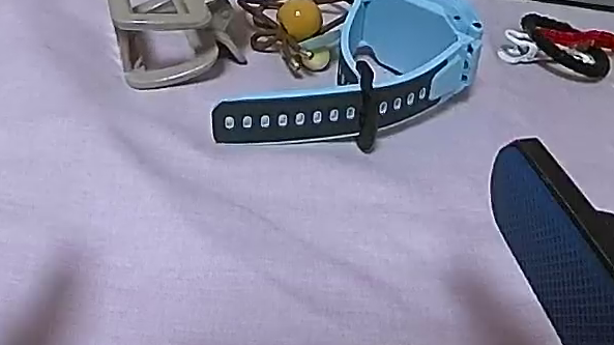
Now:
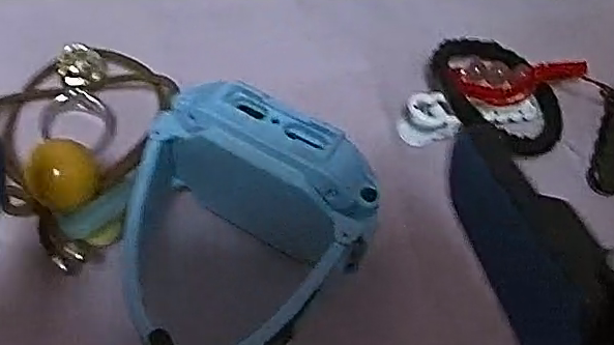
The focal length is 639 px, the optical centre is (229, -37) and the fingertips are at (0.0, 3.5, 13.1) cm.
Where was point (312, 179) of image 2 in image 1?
[447, 9]
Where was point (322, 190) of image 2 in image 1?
[452, 16]
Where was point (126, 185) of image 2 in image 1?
[335, 29]
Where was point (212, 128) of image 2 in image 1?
out of view
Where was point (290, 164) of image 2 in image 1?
[435, 2]
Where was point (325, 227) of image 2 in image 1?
[452, 42]
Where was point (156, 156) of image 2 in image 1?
[357, 9]
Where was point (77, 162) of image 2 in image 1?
[311, 10]
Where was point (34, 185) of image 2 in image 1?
[283, 23]
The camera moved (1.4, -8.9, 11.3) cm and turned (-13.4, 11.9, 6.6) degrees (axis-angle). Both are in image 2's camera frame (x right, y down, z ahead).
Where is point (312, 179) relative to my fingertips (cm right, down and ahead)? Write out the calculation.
Match in image 1: (447, 9)
Lens distortion: small
Without the rotation = (447, 9) rotated by (13.4, -11.9, -6.6) degrees = (304, -157)
Disparity in y = -157 - 179 = -336 px
Pixels from centre = -157 - (-37) = -120 px
Depth = (focal length × move down - pixels from centre × move ahead) / disparity = (639 × (-8.9) - (-120) × 11.3) / (-336) = (-5687.1 - (-1356)) / (-336) = -4331.1 / (-336) = 12.9 cm
Right of the camera ≈ 1.8 cm
Down from the camera ≈ 4.6 cm
From the fingertips = (right, down, depth) - fingertips = (1.8, 4.6, 12.9) - (0.0, 3.5, 13.1) = (1.8, 1.1, -0.2) cm
Would closing now pinch that exact spot? yes
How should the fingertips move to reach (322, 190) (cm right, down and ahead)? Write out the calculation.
Match in image 1: (452, 16)
Lens distortion: significant, but it mostly cancels in the depth
Without the rotation = (452, 16) rotated by (13.4, -11.9, -6.6) degrees = (309, -151)
Disparity in y = -151 - 190 = -341 px
Pixels from centre = -151 - (-37) = -114 px
Depth = (focal length × move down - pixels from centre × move ahead) / disparity = (639 × (-8.9) - (-114) × 11.3) / (-341) = (-5687.1 - (-1288.2)) / (-341) = -4398.9 / (-341) = 12.9 cm
Right of the camera ≈ 2.0 cm
Down from the camera ≈ 4.8 cm
From the fingertips = (right, down, depth) - fingertips = (2.0, 4.8, 12.9) - (0.0, 3.5, 13.1) = (2.0, 1.3, -0.2) cm
Would closing now pinch that exact spot? maybe
